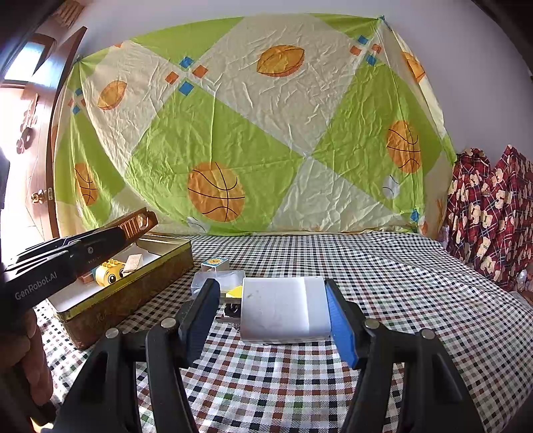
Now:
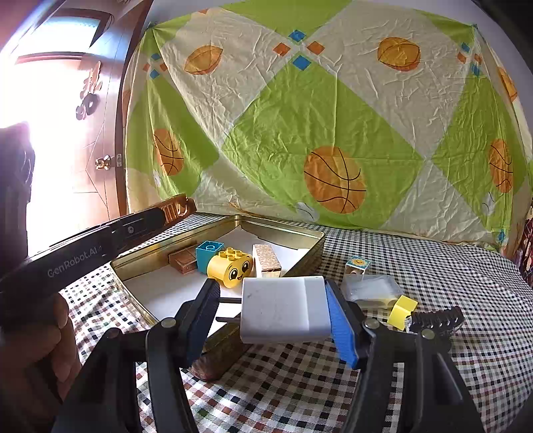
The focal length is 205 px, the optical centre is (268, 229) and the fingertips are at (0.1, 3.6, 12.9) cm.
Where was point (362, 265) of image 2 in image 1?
[216, 263]
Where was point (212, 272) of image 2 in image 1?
[98, 279]
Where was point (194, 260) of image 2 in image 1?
[91, 272]
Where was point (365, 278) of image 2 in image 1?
[217, 275]
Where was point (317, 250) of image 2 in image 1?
[177, 256]
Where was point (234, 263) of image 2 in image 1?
[111, 270]
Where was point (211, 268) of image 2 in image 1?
[97, 276]
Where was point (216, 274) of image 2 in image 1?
[99, 279]
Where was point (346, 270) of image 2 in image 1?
[203, 269]
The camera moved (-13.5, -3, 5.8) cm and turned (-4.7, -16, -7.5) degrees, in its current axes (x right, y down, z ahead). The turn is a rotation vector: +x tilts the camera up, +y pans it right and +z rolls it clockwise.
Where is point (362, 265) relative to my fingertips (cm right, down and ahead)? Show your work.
Same point in image 1: (216, 263)
Lens distortion: too large to triangulate
Depth by eye ≈ 27.5 cm
Right of the camera ≈ 13.7 cm
Down from the camera ≈ 5.3 cm
From the fingertips = (right, down, depth) - fingertips = (13.7, 5.3, 27.5) - (0.1, 3.6, 12.9) = (13.6, 1.7, 14.6) cm
Is that point where the fingertips would close? no
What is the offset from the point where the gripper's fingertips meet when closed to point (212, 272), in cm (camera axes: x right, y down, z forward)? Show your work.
Same point in image 1: (98, 279)
Lens distortion: too large to triangulate
Depth by eye ≈ 25.5 cm
Right of the camera ≈ -7.3 cm
Down from the camera ≈ 5.7 cm
From the fingertips = (right, down, depth) - fingertips = (-7.3, 5.7, 25.5) - (0.1, 3.6, 12.9) = (-7.4, 2.1, 12.6) cm
Is that point where the fingertips would close? no
